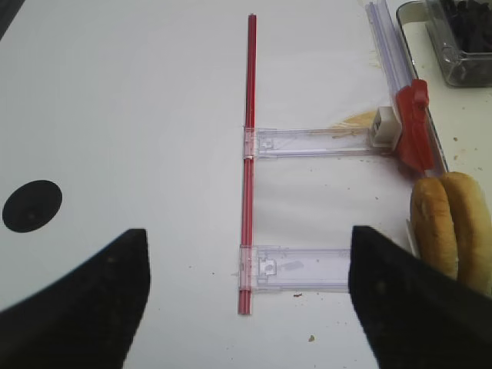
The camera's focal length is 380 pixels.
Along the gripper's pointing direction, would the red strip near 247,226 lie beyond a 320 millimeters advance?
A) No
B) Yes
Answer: A) No
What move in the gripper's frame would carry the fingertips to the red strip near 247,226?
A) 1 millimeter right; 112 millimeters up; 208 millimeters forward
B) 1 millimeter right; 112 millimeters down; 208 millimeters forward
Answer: B) 1 millimeter right; 112 millimeters down; 208 millimeters forward
